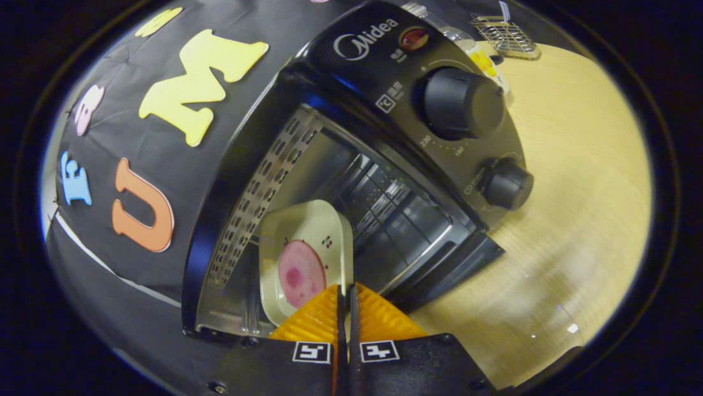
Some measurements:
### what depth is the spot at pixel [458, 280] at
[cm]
About 15.7 centimeters.

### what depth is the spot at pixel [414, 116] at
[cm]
About 7.8 centimeters.

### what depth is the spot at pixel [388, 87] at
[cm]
About 6.8 centimeters.

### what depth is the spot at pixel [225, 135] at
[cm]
About 41.3 centimeters.

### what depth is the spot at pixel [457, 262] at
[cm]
About 16.2 centimeters.

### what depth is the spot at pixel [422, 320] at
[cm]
About 16.1 centimeters.

